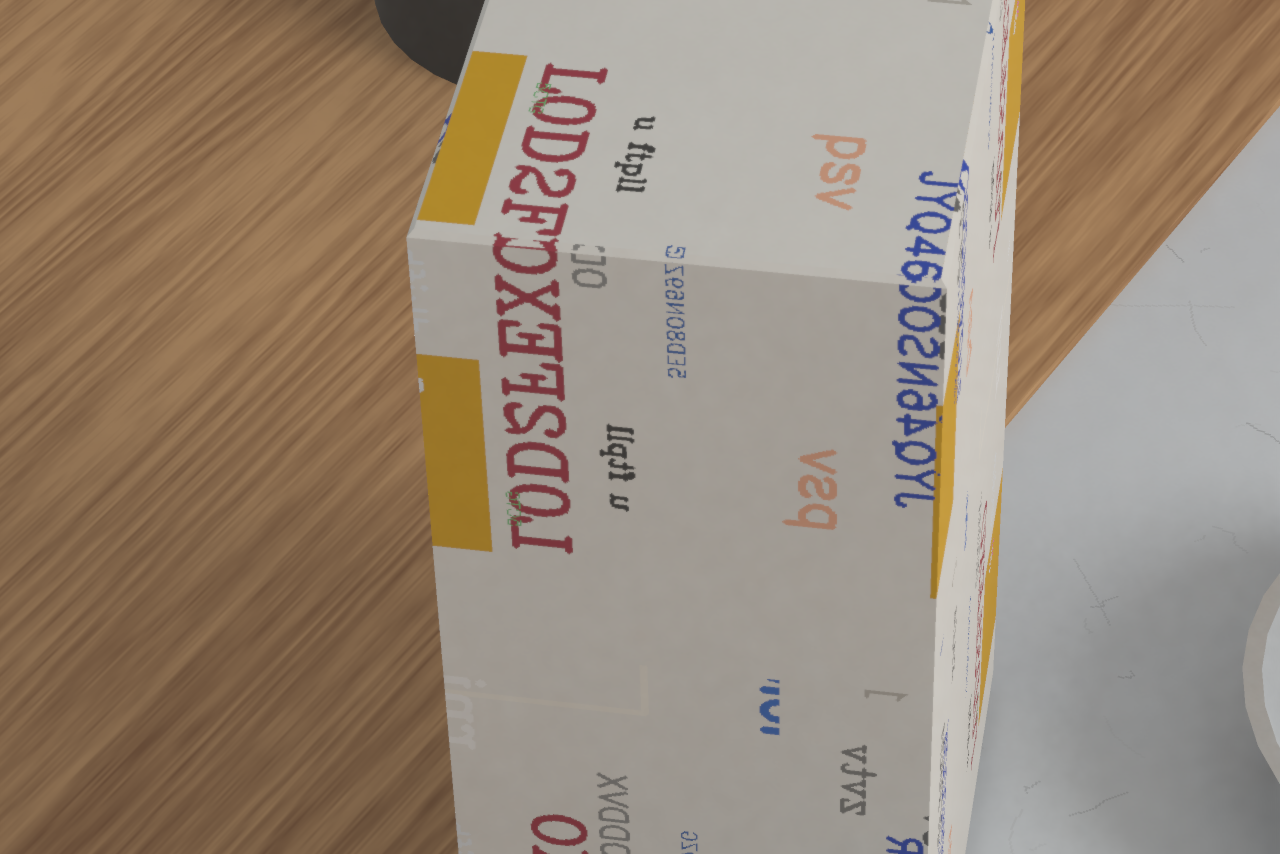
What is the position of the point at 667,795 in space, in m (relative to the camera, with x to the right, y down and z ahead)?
(0.004, 0.049, 0.549)

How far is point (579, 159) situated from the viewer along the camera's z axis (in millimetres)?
497

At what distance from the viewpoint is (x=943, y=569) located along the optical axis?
1.713 ft

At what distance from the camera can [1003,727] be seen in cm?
65.9

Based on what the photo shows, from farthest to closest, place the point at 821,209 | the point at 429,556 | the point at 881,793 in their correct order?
the point at 429,556
the point at 881,793
the point at 821,209

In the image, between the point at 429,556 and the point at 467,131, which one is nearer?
the point at 467,131

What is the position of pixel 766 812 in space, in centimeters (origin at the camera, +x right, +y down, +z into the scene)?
(1.7, 5.1, 54.8)

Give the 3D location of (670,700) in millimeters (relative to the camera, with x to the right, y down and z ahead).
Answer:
(4, 36, 536)

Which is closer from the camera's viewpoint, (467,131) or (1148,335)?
(467,131)

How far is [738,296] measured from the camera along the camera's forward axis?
0.49m

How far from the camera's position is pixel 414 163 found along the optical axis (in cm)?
76.4

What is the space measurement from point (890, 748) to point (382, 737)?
0.14m

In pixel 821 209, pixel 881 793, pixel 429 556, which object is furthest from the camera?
pixel 429 556

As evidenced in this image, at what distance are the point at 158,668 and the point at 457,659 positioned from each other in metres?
0.14

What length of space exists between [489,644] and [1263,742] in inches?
5.75

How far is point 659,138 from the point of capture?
1.640 ft

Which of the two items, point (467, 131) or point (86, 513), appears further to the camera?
point (86, 513)

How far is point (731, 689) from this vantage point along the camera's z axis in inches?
20.97

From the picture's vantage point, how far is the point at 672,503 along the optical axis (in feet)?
1.68

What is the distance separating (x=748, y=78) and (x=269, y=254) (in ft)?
0.83

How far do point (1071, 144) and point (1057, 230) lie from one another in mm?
25

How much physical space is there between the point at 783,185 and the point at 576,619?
6.9 cm

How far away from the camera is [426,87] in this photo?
780mm
